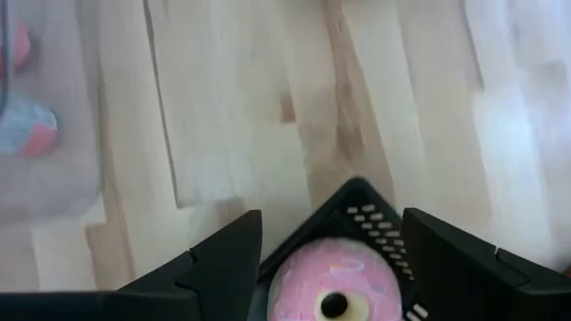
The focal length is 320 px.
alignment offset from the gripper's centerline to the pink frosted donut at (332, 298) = right: 0.3 cm and down: 8.5 cm
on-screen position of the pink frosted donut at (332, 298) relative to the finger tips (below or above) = below
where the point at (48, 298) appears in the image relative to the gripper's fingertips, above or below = below
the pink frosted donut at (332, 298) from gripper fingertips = 10.4 cm
